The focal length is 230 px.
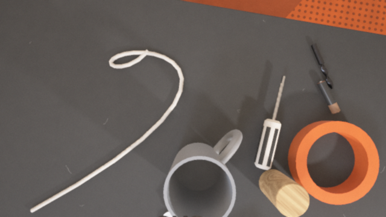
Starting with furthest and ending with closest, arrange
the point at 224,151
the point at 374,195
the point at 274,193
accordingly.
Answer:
the point at 374,195 → the point at 274,193 → the point at 224,151

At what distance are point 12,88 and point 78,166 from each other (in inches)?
5.44

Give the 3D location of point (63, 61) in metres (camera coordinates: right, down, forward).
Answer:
(-0.176, -0.064, 0.314)

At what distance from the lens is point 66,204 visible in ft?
1.01

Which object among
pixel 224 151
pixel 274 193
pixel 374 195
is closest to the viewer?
pixel 224 151

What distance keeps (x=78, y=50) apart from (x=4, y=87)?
111 millimetres

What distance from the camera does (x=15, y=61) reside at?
314mm

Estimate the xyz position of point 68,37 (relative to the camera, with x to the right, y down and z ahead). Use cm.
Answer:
(-17.0, -9.6, 31.5)

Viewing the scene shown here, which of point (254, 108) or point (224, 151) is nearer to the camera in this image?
point (224, 151)

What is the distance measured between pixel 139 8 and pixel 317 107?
275 mm

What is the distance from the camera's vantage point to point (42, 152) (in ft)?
1.02

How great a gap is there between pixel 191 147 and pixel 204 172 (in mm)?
52

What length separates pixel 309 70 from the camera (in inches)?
12.29

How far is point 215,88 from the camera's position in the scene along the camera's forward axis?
12.29 inches

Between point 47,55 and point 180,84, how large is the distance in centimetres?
18.5

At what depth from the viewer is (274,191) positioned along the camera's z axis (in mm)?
253

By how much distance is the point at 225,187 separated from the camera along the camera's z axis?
0.25 m

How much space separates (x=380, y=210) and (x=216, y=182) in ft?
0.73

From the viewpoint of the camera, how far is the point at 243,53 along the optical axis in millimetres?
313

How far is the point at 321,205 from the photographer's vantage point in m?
0.31

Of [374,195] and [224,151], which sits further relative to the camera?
[374,195]

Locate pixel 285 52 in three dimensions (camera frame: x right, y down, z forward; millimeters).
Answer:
(126, -75, 313)
